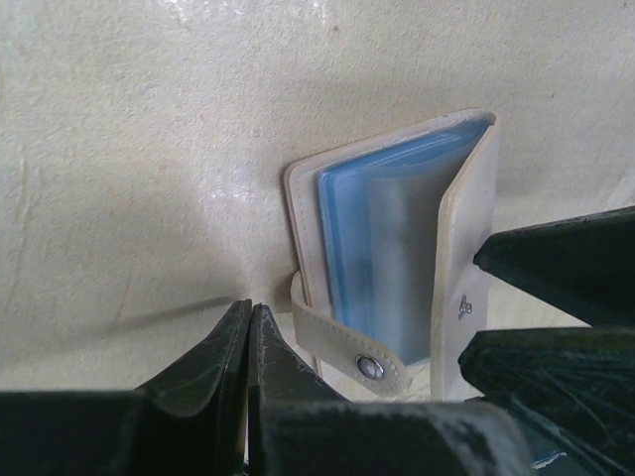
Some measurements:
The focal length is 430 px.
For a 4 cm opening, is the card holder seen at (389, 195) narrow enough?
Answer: No.
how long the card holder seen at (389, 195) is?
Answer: 9.0 cm.
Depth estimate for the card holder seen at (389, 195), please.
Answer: 16.0 cm.
